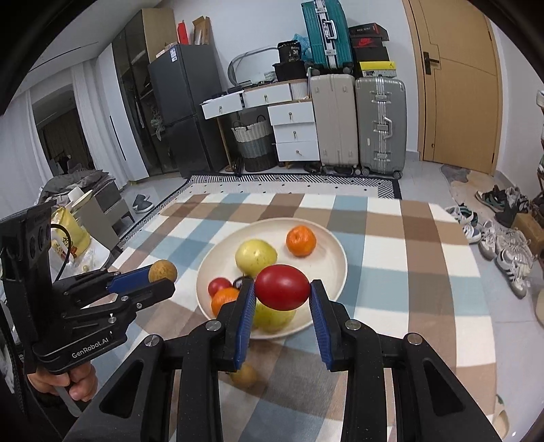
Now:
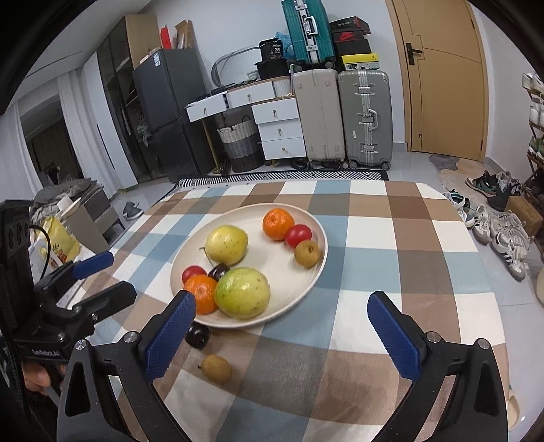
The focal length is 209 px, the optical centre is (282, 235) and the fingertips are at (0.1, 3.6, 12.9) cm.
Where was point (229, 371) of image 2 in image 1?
[254, 377]
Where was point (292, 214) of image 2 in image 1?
[314, 232]
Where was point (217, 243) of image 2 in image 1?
[248, 257]
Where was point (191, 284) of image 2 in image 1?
[221, 296]
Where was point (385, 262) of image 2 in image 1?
[397, 282]
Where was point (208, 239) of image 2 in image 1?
[238, 252]
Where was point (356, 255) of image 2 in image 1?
[371, 274]
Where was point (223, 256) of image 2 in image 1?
[252, 269]
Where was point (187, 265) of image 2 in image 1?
[214, 276]
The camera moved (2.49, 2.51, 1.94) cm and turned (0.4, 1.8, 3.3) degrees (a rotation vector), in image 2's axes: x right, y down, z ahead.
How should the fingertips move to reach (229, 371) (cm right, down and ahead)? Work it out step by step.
Match in image 1: (254, 377)
Lens distortion: too large to triangulate
Depth by eye ≈ 16.4 cm
Right of the camera ≈ -5.1 cm
Down from the camera ≈ 13.0 cm
Offset = (right, down, depth) - fingertips = (-5.1, 13.0, 16.4) - (0.1, 3.6, 12.9) = (-5.2, 9.4, 3.5) cm
If I closed now, would that point be between the fingertips? no
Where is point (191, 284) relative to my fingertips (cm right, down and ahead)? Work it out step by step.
Match in image 1: (221, 296)
Lens distortion: too large to triangulate
Depth by eye ≈ 21.6 cm
Right of the camera ≈ -10.2 cm
Down from the camera ≈ 5.5 cm
Offset = (right, down, depth) - fingertips = (-10.2, 5.5, 21.6) - (0.1, 3.6, 12.9) = (-10.3, 1.9, 8.7) cm
If I closed now, would that point be between the fingertips? no
